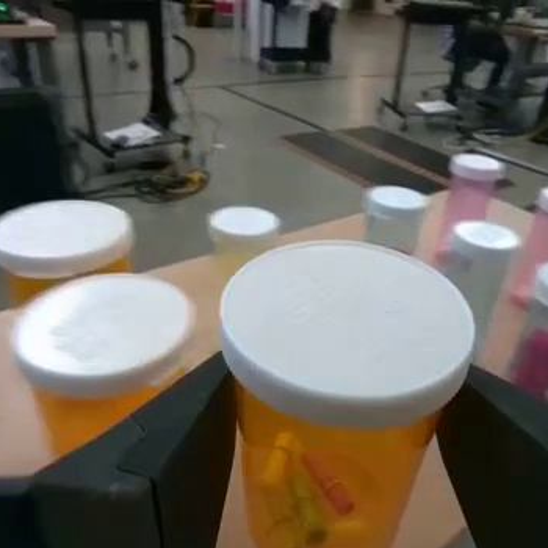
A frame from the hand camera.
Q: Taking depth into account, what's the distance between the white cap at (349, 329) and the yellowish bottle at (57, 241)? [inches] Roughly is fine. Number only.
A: 5
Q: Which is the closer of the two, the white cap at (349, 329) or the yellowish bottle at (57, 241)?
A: white cap
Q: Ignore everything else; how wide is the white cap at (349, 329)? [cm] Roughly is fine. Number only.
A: 4
